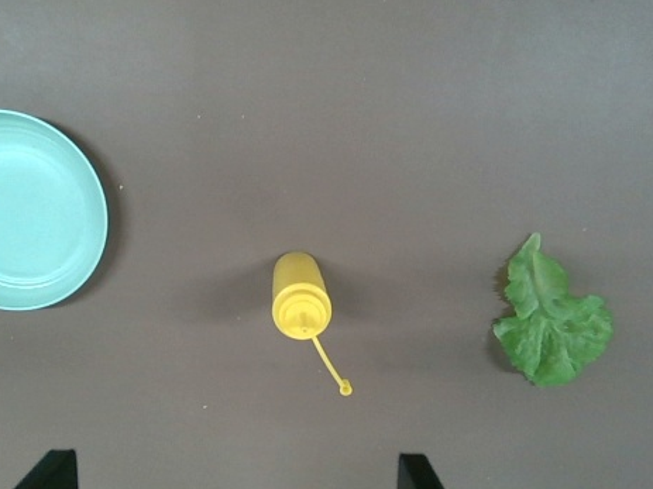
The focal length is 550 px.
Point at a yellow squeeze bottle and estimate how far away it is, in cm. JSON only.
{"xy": [301, 306], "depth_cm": 42.6}
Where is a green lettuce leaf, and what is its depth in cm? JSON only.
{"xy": [559, 331], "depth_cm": 57.4}
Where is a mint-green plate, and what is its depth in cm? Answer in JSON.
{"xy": [7, 216], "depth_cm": 55.2}
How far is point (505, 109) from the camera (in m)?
0.534
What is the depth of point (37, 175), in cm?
54.1
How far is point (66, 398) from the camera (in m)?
0.607
